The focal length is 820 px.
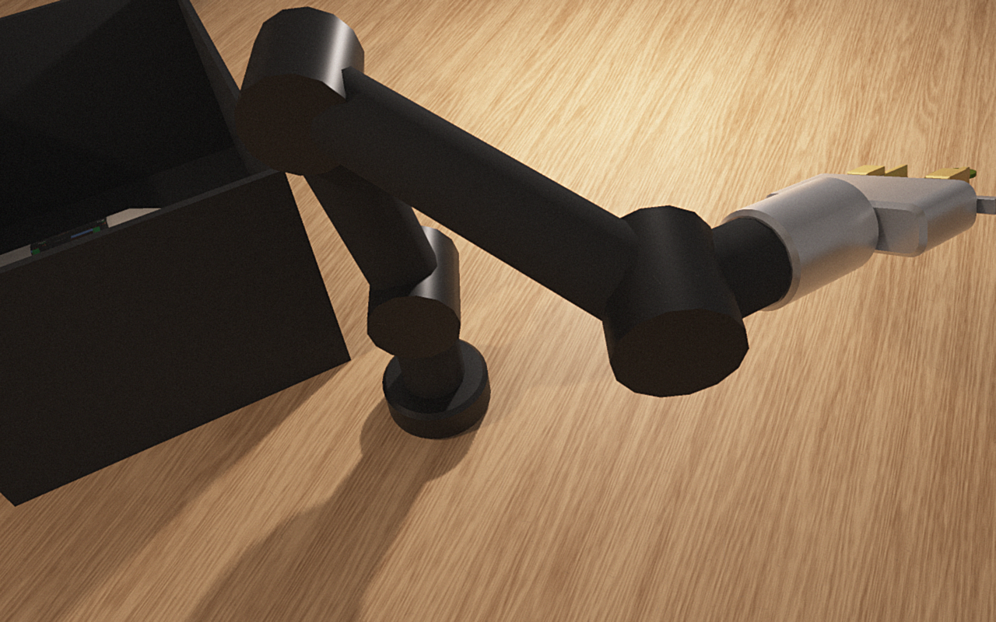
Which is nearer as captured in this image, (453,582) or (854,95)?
(453,582)

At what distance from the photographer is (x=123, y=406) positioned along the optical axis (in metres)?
0.668

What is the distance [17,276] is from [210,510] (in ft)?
0.765

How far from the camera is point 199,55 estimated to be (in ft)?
2.979

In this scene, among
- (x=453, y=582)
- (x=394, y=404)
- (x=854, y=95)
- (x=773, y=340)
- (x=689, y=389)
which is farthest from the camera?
(x=854, y=95)

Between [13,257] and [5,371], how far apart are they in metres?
0.255

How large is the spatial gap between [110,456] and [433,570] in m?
0.300

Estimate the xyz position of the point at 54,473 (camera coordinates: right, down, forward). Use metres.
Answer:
(-0.366, 0.134, 0.680)

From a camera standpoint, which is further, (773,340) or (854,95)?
(854,95)

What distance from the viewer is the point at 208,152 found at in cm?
99.2

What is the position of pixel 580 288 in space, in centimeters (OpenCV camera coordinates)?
(4.2, -1.1, 42.4)

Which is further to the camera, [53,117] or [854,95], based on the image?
[854,95]

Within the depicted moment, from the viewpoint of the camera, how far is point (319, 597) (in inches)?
23.87

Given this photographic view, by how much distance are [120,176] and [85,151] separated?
0.162 ft

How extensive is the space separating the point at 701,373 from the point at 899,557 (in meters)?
0.288

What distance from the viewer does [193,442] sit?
711 mm

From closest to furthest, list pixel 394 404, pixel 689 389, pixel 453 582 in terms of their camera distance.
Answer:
pixel 689 389 < pixel 453 582 < pixel 394 404

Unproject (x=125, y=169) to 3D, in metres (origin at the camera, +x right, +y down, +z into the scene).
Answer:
(-0.433, -0.164, 0.958)

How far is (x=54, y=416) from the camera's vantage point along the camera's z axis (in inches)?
25.30

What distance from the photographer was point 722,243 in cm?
43.2

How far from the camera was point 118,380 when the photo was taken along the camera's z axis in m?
0.649

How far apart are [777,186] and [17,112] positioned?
802 mm

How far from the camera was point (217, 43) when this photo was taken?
1.186 meters
